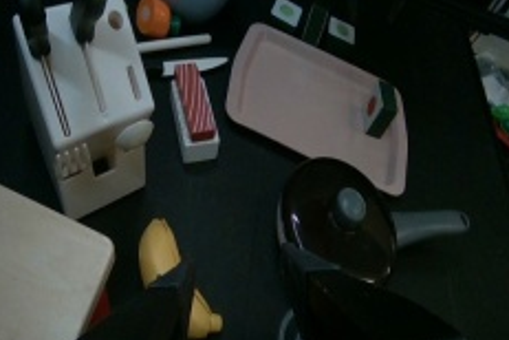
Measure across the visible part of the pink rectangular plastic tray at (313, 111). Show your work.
Physical size ≈ 22.8 cm
Opposite edges: (232, 65), (406, 146)
Size in pixels = √((406 - 232)² + (146 - 65)²) = 192 px
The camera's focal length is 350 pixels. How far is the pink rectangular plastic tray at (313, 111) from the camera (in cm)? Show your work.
Distance = focal length · physical size / size in pixels = 350 · 22.8 / 192 = 41.6 cm
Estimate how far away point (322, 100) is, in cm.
44.4
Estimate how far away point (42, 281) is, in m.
0.188
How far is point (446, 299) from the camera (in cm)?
36.2
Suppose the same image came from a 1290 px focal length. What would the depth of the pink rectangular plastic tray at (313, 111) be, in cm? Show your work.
Distance = focal length · physical size / size in pixels = 1290 · 22.8 / 192 = 153.2 cm
